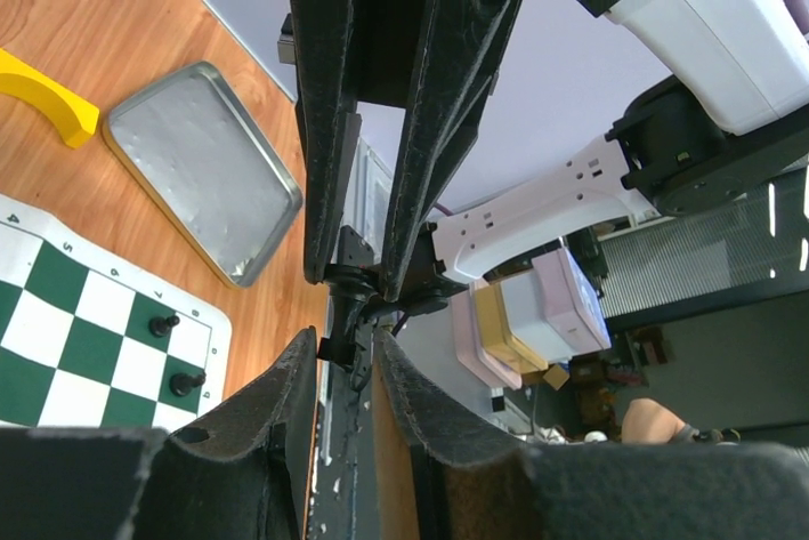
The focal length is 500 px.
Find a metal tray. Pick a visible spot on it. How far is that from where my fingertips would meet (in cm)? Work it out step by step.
Where the fingertips would meet: pixel (344, 337), depth ≈ 14.9 cm
Metal tray: pixel (184, 136), depth ≈ 45.7 cm
Forward = object depth − fingertip depth = 45.7 − 14.9 = 30.8 cm
Right of the fingertips ≈ -15.2 cm
Down from the fingertips ≈ -15.0 cm
Straight-line distance = √(forward² + right² + down²) = √(30.8² + (-15.2)² + (-15.0)²) = 37.5 cm
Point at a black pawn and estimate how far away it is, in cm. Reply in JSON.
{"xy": [184, 383], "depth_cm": 36.4}
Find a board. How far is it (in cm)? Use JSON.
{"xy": [6, 339], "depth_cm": 28.3}
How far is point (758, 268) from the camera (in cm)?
383.4
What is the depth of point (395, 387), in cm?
9.7
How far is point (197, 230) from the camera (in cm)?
43.6
